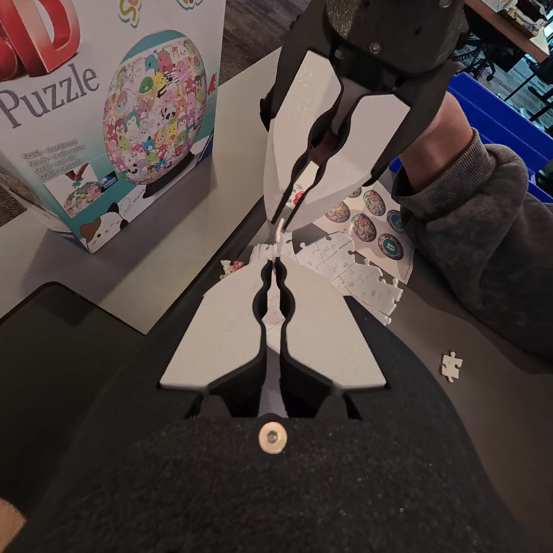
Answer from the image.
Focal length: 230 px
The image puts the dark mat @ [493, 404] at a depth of 29.8 cm.
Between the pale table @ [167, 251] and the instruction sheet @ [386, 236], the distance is 30.2 cm.
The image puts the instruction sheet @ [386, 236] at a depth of 35.1 cm.
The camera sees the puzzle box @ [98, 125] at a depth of 15.0 cm.
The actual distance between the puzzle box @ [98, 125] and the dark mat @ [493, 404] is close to 49.6 cm.
